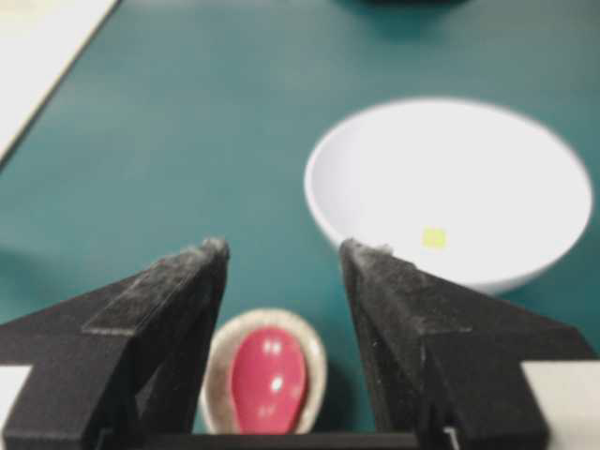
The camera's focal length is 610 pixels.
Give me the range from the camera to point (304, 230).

~41.7 centimetres

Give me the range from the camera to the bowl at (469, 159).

~40.9 centimetres

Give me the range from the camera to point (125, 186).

~46.0 centimetres

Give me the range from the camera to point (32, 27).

~64.7 centimetres

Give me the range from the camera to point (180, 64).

~59.1 centimetres

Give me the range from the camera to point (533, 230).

~35.6 centimetres

